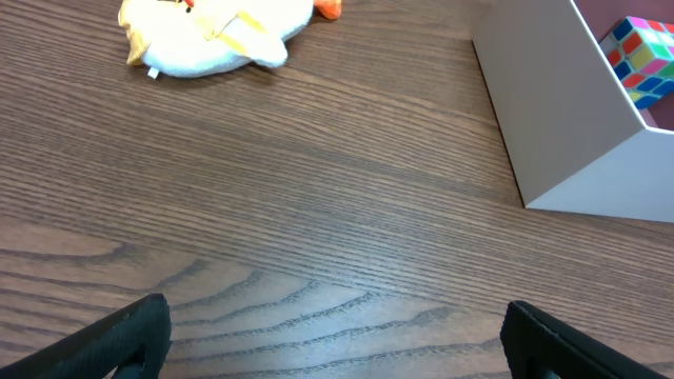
**Please report the left/right offset of the colour cube from the gripper. In millimeters, please.**
265 millimetres to the right.

**wrist camera vertical offset from the gripper axis to the white duck toy
In millimeters, please.**
65 millimetres up.

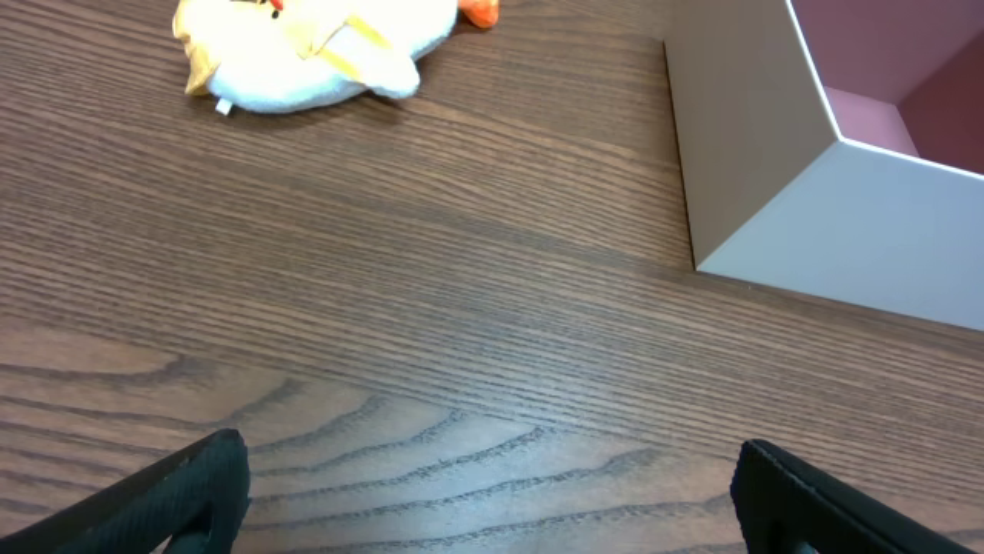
**Please report the left/right offset of the white duck toy from the gripper. In millimeters, please.**
90 millimetres to the left.

**wrist camera vertical offset from the gripper axis to the white duck toy
In millimeters, please.**
65 millimetres up.

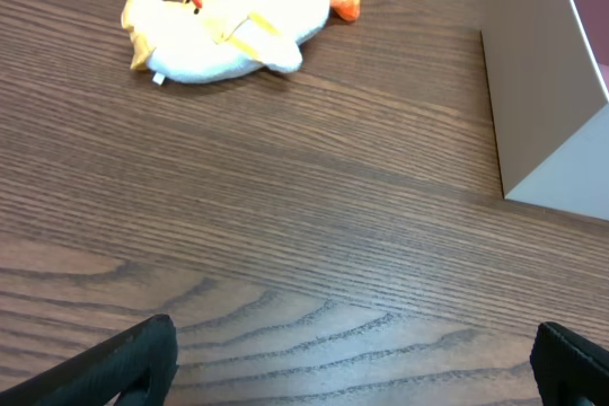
**Please report the left/right offset of the white duck toy from the gripper. In millimeters, please.**
90 millimetres to the left.

**wrist camera vertical offset from the gripper axis to the white duck toy
In millimeters, please.**
65 millimetres up.

